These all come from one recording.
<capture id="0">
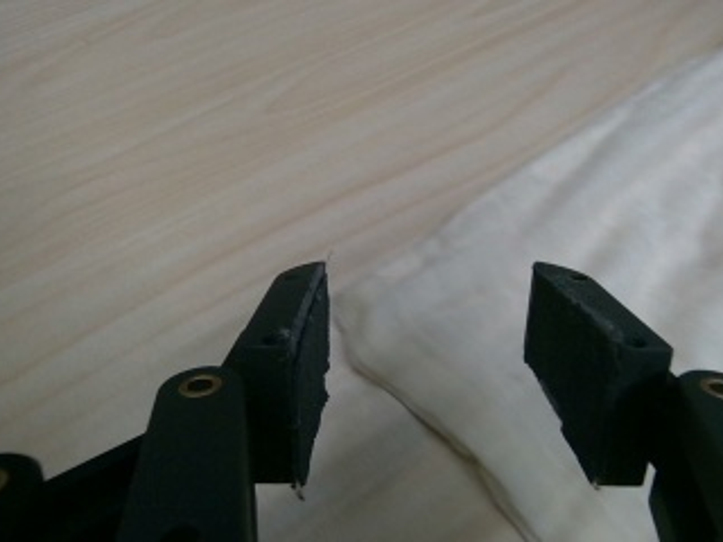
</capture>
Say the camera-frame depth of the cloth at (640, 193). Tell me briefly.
157 mm from the camera.
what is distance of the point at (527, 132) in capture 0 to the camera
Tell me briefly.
173 mm from the camera.
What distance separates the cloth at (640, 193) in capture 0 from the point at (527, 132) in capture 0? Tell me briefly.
Around 44 mm.
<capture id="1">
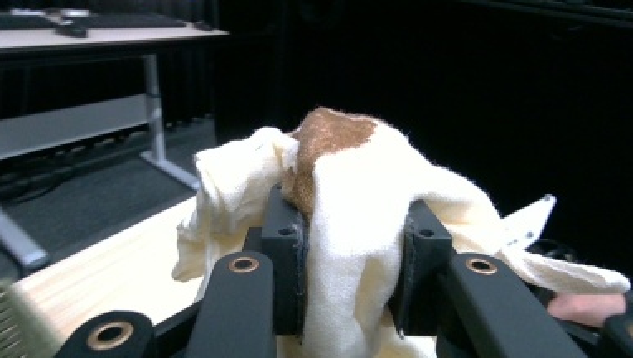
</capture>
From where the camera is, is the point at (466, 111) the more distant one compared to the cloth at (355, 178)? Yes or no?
Yes.
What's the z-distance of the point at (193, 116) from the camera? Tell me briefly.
Maybe 2452 mm.
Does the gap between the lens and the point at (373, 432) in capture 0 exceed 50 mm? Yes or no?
Yes.
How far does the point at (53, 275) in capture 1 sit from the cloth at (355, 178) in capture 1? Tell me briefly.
490 mm
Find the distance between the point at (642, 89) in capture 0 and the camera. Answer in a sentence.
The camera is 180 mm from the point at (642, 89) in capture 0.
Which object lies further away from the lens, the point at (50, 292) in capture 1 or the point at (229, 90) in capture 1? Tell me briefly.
Farther: the point at (229, 90) in capture 1
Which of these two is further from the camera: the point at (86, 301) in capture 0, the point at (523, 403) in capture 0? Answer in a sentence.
The more distant is the point at (86, 301) in capture 0.
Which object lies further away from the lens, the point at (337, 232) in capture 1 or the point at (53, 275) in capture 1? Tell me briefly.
the point at (53, 275) in capture 1
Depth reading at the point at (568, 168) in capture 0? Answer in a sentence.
Its depth is about 164 mm.
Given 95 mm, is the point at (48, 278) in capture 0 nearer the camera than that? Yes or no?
No.
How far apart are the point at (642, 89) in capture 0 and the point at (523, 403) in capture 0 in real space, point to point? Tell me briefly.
Close to 134 mm.
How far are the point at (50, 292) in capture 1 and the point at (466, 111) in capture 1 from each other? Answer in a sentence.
It's about 1144 mm.
